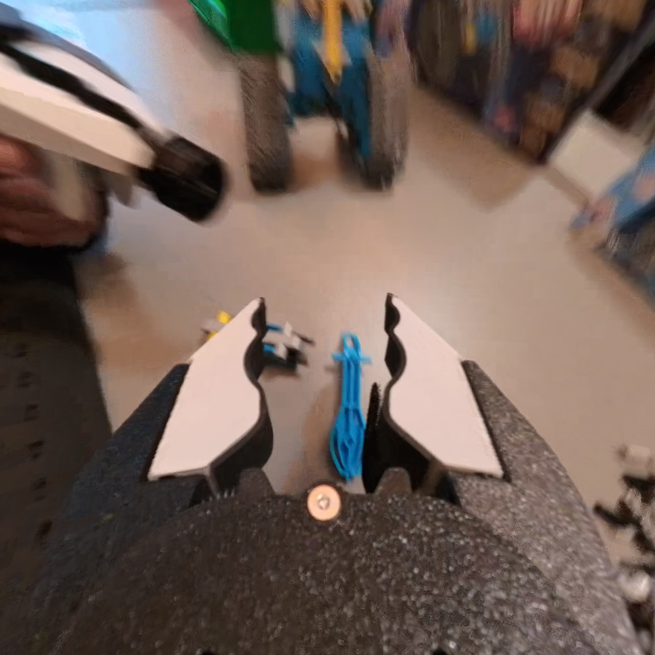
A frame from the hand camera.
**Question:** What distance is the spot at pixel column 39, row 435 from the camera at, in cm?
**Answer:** 14.8

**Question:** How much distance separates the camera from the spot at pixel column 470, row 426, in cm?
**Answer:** 7.0

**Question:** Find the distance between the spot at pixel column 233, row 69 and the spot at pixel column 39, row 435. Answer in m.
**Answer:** 0.480

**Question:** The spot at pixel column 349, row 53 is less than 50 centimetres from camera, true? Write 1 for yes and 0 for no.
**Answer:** 1

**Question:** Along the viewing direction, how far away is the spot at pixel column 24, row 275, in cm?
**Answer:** 19.1

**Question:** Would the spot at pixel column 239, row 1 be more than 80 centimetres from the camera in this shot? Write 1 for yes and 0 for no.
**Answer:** 0

